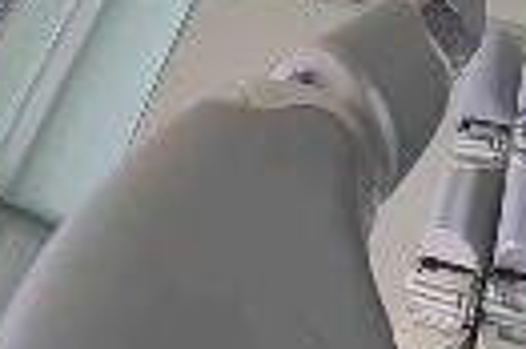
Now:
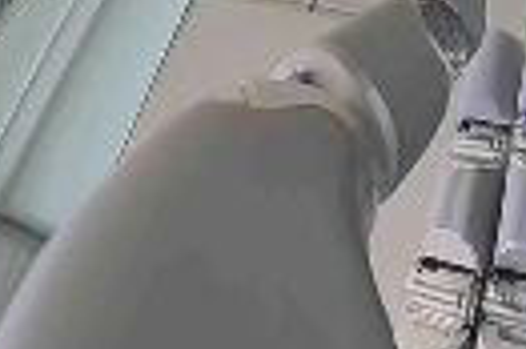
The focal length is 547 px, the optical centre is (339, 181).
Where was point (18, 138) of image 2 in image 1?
[27, 128]
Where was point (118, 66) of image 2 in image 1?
[127, 55]
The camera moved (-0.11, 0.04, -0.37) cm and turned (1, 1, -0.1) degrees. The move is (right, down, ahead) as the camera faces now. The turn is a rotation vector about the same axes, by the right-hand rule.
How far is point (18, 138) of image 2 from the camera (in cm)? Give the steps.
Same point in image 1: (27, 128)
Lens distortion: too large to triangulate
Depth ≈ 181.8 cm
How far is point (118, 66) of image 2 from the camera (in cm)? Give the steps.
Same point in image 1: (127, 55)
Lens distortion: too large to triangulate
Depth ≈ 183.2 cm
